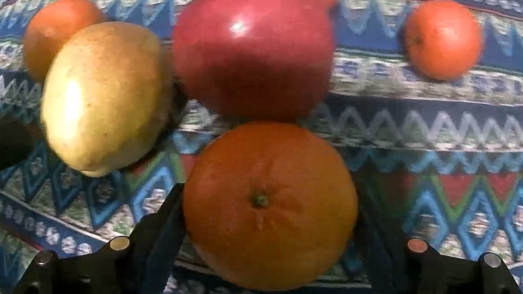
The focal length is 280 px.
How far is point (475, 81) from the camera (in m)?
0.140
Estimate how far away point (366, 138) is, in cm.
14.0
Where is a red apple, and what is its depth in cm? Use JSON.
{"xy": [253, 43], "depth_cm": 9.3}
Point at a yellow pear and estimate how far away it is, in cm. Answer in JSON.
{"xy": [106, 95], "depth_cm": 9.8}
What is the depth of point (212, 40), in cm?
9.5
